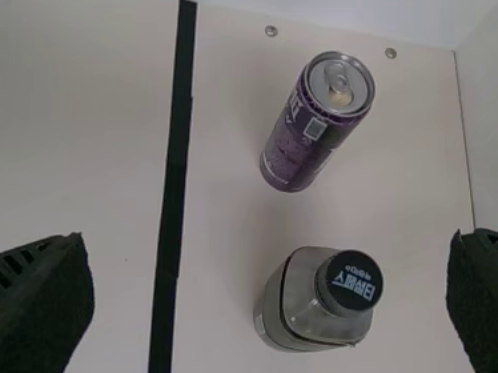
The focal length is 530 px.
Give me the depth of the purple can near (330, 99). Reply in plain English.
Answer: Roughly 37.7 centimeters.
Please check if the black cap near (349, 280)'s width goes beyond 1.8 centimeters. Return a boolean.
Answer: True
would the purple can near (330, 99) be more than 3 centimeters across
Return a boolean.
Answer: True
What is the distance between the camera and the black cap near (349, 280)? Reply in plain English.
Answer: I'd say 31.8 centimeters.
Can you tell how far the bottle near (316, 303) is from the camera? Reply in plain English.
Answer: 33.2 centimeters from the camera.
